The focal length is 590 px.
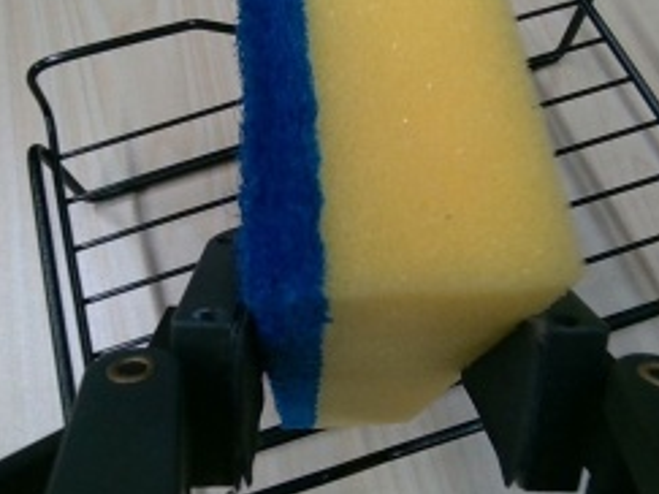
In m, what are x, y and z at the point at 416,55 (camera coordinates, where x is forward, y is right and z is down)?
(0.069, 0.010, -0.022)

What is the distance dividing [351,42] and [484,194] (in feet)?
0.08

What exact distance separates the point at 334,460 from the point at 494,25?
0.15 m

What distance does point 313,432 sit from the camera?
0.627 feet

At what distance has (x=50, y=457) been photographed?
0.07 meters

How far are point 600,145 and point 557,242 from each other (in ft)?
0.60

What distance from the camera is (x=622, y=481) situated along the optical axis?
6.8 centimetres

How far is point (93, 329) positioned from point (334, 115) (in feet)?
0.56

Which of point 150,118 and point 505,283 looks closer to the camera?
point 505,283

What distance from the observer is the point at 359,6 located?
0.07 m

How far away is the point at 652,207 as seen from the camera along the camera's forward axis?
21.8 centimetres

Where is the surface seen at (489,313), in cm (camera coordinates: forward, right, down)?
(6.9, 1.8, 0.8)

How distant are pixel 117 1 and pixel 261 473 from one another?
214mm

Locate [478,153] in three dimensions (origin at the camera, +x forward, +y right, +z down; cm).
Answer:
(6.6, 1.6, -1.0)

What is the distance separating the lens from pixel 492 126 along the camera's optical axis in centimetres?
6.7

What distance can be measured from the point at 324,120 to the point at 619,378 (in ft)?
0.15

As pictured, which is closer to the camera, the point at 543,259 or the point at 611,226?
the point at 543,259

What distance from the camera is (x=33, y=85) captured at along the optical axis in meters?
0.19

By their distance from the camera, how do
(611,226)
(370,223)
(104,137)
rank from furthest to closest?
(104,137), (611,226), (370,223)

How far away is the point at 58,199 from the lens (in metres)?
0.19

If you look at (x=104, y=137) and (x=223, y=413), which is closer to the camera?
(x=223, y=413)

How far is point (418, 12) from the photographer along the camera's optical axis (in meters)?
0.07

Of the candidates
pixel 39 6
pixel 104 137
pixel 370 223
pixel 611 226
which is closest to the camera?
pixel 370 223
